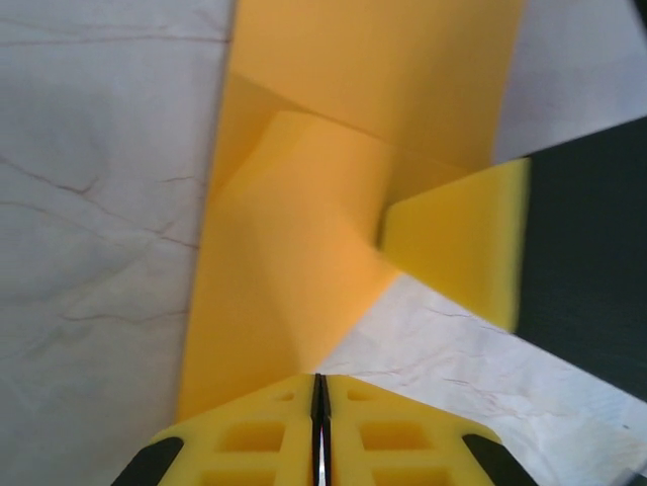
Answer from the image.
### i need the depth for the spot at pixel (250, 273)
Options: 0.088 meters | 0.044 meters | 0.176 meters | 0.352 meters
0.088 meters

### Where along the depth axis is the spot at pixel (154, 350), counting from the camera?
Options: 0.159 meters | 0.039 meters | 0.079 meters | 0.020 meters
0.079 meters

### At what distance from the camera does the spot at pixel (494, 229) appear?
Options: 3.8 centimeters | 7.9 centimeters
7.9 centimeters

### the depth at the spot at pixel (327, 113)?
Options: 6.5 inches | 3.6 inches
3.6 inches

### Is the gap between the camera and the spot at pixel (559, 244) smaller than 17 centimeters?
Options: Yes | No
Yes

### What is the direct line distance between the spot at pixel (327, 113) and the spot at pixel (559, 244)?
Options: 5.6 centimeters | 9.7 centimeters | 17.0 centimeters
5.6 centimeters

